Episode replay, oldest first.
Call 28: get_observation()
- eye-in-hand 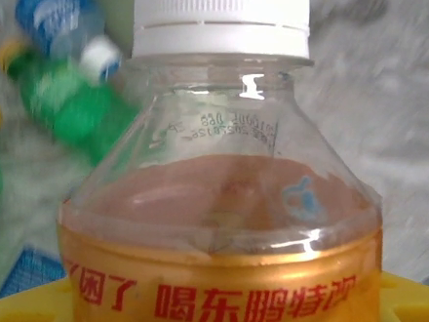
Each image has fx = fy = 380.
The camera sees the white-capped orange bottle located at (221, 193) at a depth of 0.06 m.
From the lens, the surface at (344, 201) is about 0.06 m away.
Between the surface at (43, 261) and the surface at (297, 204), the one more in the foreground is the surface at (297, 204).
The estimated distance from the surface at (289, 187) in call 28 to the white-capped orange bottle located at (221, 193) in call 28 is 0.01 m.
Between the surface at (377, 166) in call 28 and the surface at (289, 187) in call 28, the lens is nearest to the surface at (289, 187) in call 28.
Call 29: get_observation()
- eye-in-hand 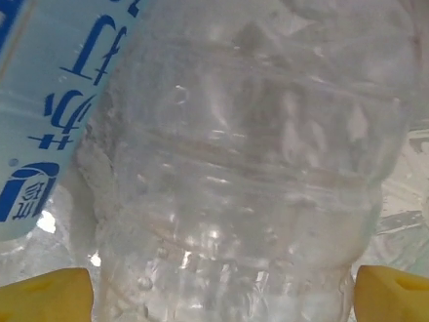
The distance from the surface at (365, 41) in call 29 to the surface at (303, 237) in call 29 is 0.07 m.
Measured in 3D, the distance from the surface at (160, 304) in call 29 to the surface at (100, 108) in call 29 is 0.07 m.
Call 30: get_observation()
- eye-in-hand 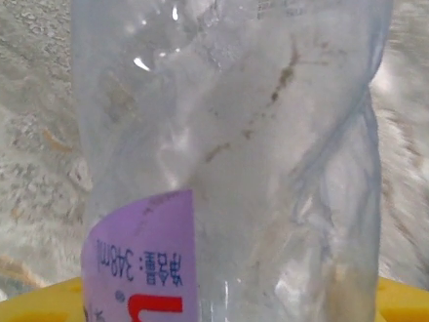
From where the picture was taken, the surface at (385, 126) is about 0.15 m away.
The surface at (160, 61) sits 0.12 m from the camera.
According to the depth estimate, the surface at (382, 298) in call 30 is 0.07 m from the camera.
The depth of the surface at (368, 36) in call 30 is 0.14 m.
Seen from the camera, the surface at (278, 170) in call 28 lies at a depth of 0.07 m.
